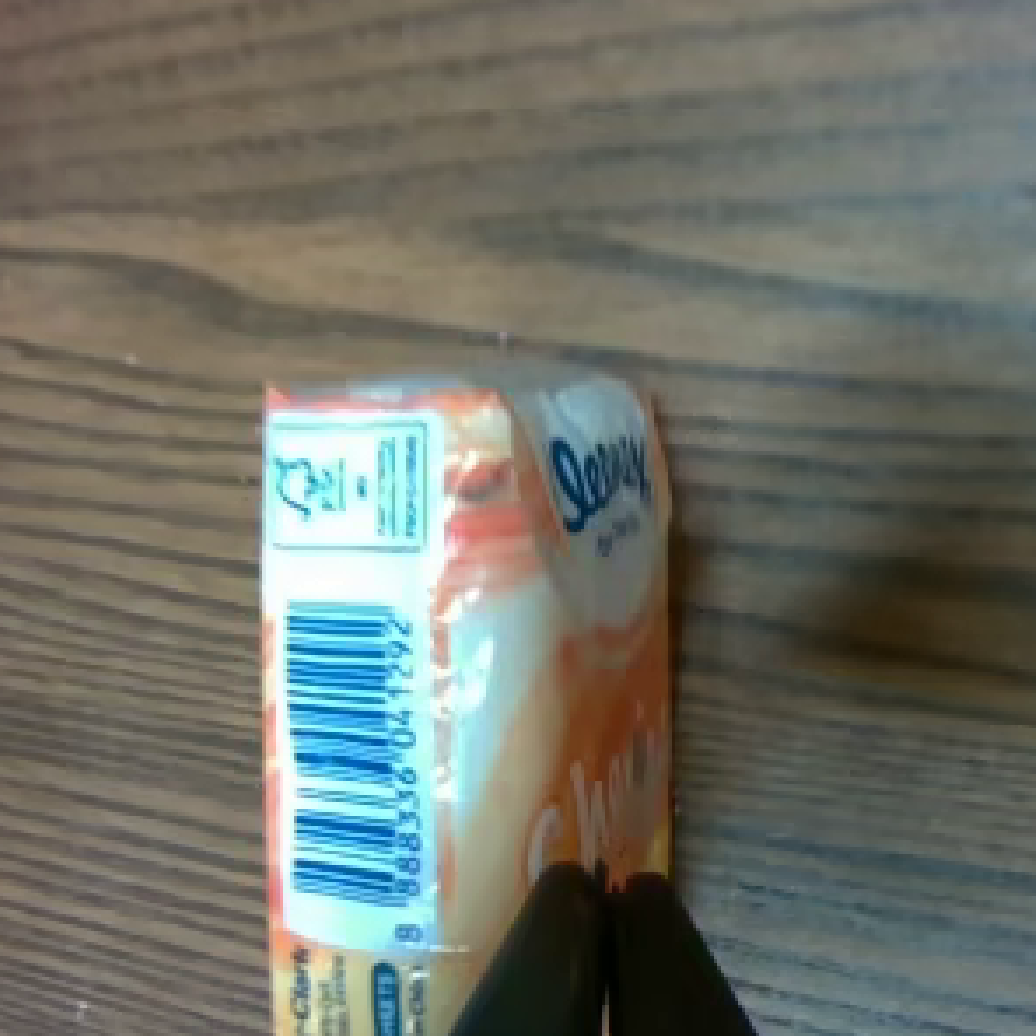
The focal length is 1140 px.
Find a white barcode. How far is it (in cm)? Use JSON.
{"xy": [358, 694], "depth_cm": 9.4}
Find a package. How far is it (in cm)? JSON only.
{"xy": [467, 502], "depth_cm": 9.2}
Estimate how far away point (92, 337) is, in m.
0.167
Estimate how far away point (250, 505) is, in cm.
16.0
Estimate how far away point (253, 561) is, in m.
0.160
